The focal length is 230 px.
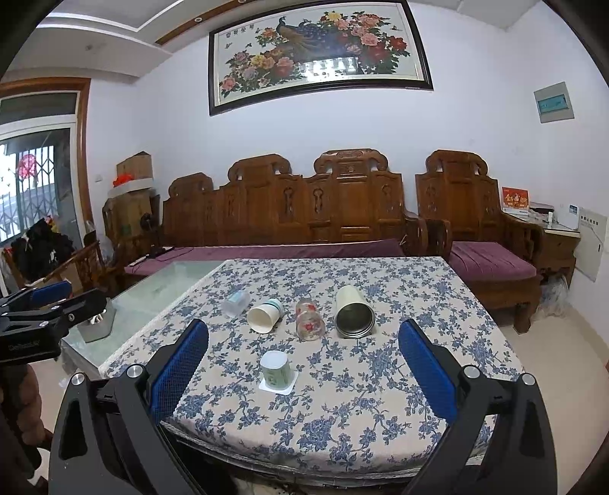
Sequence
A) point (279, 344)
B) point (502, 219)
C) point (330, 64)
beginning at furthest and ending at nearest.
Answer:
point (330, 64) > point (502, 219) > point (279, 344)

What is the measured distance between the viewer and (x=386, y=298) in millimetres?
645

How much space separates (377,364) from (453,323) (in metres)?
0.240

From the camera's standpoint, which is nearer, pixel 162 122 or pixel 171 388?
pixel 171 388

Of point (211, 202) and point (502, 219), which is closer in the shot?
point (502, 219)

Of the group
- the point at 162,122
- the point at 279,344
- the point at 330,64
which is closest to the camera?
the point at 279,344

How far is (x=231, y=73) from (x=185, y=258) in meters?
1.617

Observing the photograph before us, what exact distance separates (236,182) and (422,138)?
4.833ft

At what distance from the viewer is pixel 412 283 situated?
0.713 meters

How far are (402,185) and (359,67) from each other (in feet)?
3.172

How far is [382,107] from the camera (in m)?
1.369

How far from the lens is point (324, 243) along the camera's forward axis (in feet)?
5.331

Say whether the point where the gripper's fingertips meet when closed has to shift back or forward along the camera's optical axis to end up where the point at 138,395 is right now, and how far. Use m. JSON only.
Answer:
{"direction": "back", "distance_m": 0.076}

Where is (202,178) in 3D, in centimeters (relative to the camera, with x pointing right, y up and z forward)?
(-87.8, 69.0, 184.4)

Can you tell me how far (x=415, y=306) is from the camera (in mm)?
583

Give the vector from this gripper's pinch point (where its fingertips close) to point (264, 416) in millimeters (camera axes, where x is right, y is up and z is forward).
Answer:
(-65, -230, 194)

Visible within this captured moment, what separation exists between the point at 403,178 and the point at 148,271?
1.920 m

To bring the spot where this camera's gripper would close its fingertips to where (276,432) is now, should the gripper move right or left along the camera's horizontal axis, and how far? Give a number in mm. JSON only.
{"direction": "left", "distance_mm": 42}

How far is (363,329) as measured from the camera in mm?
510

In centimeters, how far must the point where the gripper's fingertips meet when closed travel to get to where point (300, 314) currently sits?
40.3

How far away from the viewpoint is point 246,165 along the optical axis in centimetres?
171.4

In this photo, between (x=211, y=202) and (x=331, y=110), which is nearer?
(x=331, y=110)

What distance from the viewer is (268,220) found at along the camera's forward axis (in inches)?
68.34

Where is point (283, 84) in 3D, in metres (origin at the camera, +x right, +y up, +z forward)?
(-0.148, 1.343, 1.459)

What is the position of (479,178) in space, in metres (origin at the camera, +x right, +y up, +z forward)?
(1.292, 0.579, 1.287)

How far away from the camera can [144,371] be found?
0.064 meters

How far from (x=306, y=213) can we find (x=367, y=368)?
1.362 meters
